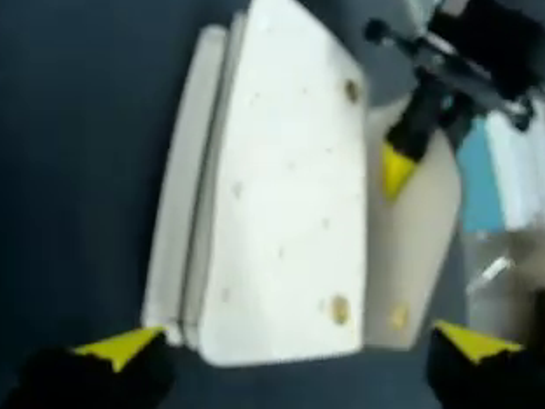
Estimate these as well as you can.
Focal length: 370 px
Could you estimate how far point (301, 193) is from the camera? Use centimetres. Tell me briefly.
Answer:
I'd say 18.9 cm.
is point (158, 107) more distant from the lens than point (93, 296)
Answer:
yes
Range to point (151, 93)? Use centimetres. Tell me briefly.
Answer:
It's 20.2 cm away.
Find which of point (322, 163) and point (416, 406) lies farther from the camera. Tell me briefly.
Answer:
That would be point (416, 406).
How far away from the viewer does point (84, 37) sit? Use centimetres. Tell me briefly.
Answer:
Looks like 17.5 cm.
